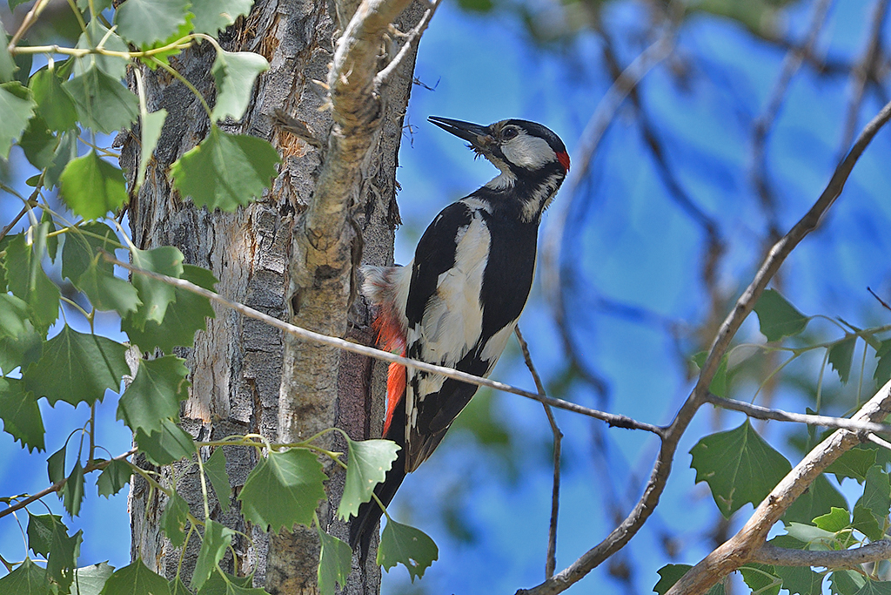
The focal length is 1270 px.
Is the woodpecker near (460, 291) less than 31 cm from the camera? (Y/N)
N
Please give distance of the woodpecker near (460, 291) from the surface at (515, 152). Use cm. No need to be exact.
11 cm
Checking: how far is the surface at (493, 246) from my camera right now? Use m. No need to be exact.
0.56 m
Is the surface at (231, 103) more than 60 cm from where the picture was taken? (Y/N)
N
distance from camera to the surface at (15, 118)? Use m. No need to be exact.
0.34 m
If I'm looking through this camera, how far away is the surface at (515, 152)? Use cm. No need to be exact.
63 cm
